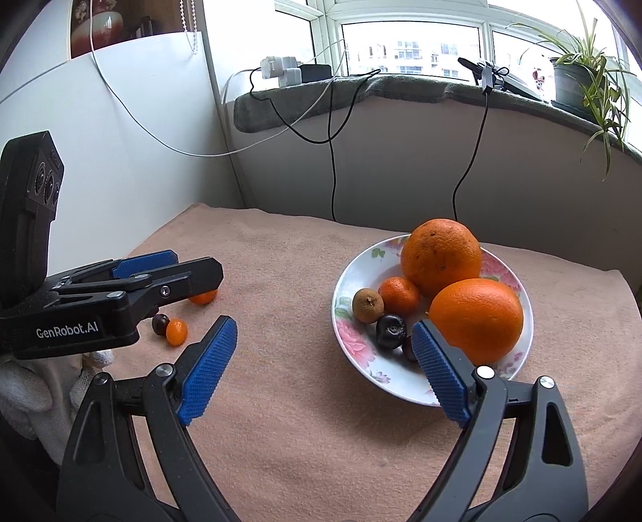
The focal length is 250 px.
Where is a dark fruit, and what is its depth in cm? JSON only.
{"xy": [160, 323], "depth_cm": 21.6}
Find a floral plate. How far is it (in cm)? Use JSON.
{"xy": [361, 353], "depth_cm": 16.3}
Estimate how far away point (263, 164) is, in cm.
50.4
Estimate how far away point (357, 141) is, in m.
0.388
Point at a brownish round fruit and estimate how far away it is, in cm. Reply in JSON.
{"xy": [368, 305], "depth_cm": 18.1}
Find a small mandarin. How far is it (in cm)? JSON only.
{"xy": [399, 295], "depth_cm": 18.8}
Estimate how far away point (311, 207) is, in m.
0.515
